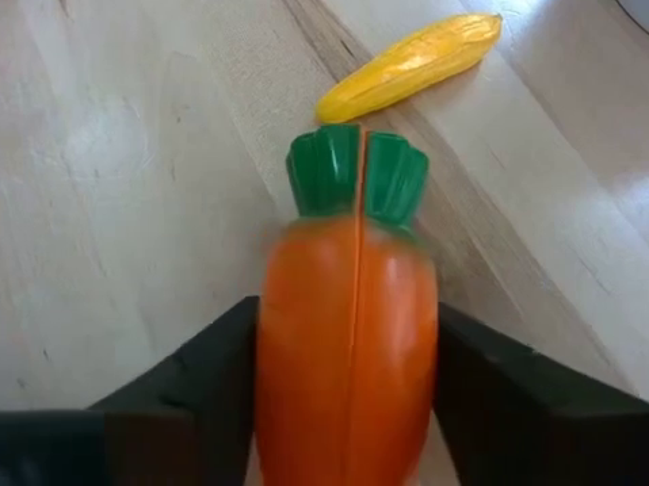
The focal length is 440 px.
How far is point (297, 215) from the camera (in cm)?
12.2
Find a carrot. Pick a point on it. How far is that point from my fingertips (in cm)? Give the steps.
Where the fingertips would meet: pixel (351, 315), depth ≈ 10.9 cm
Carrot: pixel (347, 312), depth ≈ 7.5 cm
Forward = object depth - fingertip depth = 7.5 - 10.9 = -3.4 cm
Right of the fingertips ≈ -0.4 cm
Down from the fingertips ≈ -0.6 cm
Straight-line distance = √(forward² + right² + down²) = √((-3.4)² + (-0.4)² + (-0.6)²) = 3.5 cm
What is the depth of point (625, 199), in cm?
12.7
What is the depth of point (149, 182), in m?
0.124
